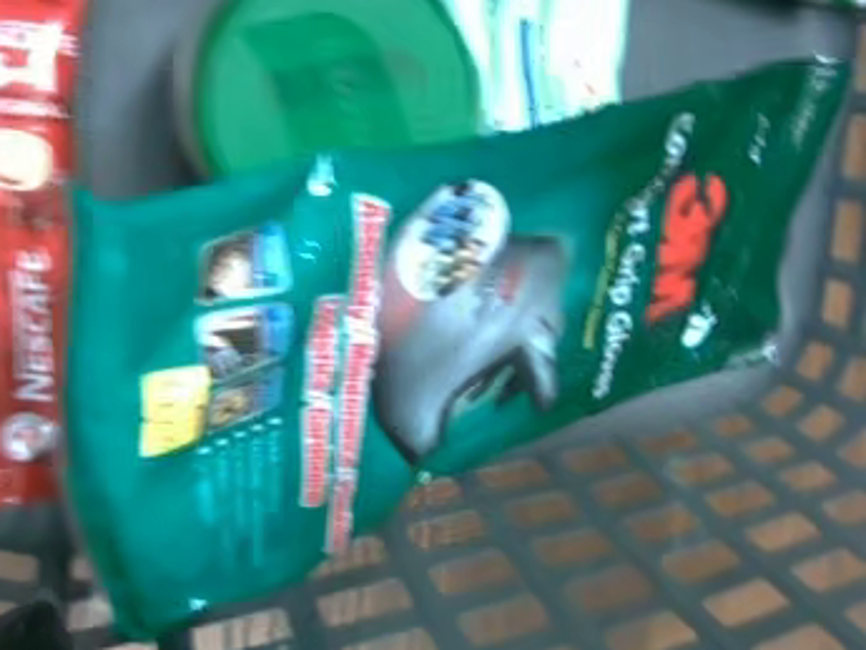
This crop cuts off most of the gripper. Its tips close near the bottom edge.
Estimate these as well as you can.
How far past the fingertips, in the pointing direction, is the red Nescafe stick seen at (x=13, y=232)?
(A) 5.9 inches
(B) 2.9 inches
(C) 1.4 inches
A

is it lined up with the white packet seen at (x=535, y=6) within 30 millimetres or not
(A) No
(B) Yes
A

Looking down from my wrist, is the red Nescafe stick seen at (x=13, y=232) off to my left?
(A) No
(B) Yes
B

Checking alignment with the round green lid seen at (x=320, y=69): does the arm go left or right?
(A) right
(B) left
B

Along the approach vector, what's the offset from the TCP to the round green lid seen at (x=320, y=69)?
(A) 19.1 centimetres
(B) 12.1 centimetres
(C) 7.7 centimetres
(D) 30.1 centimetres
B

